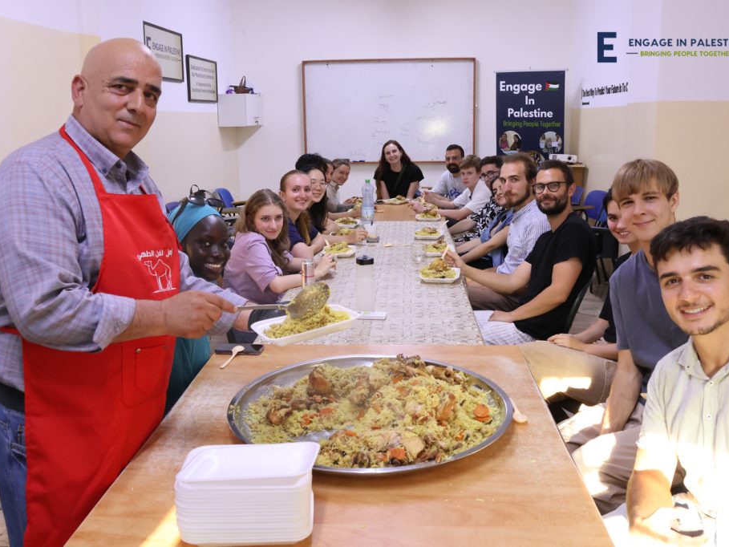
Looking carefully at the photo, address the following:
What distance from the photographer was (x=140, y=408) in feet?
5.37

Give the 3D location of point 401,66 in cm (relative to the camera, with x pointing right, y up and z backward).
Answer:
(51, 283, -924)

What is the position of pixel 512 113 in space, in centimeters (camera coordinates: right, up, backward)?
(194, 209, -879)

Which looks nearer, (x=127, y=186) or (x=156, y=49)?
(x=127, y=186)

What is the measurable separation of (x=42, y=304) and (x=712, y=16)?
544cm

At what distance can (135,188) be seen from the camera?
1760mm

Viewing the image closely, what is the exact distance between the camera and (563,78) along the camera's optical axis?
28.4ft

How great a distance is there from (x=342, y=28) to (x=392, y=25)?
2.27 feet

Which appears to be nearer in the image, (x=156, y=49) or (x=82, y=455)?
(x=82, y=455)

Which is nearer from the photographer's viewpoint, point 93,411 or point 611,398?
point 93,411

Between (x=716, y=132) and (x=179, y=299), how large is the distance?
512 cm

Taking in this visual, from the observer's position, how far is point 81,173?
5.14ft

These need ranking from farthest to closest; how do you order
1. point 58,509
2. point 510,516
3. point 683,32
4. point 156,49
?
point 156,49
point 683,32
point 58,509
point 510,516

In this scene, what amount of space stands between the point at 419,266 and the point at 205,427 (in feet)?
7.85

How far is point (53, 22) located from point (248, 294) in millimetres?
2709

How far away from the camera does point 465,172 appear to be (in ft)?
23.0

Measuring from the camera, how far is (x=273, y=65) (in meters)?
9.41

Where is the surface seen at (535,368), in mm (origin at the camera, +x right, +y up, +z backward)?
(740, -411, -2911)

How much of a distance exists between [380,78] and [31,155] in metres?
8.20

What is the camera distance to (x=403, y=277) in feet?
11.8

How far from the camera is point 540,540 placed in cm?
119

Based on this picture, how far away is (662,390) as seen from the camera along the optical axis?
1784 mm

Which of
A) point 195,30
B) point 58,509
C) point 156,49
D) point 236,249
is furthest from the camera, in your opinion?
point 195,30
